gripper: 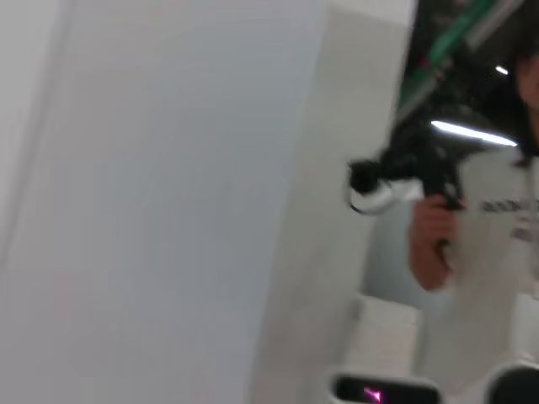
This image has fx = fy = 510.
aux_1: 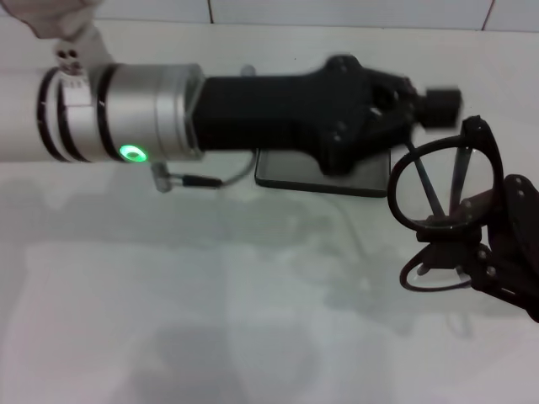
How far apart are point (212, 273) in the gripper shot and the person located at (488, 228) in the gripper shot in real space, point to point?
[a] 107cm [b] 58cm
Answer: [b]
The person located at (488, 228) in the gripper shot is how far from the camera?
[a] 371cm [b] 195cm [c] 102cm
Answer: [c]
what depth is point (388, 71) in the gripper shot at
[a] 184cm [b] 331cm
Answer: [a]
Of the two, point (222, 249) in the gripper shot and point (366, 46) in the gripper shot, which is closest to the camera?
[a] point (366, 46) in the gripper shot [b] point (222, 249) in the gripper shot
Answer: [b]
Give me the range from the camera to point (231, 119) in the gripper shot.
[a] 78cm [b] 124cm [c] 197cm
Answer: [a]
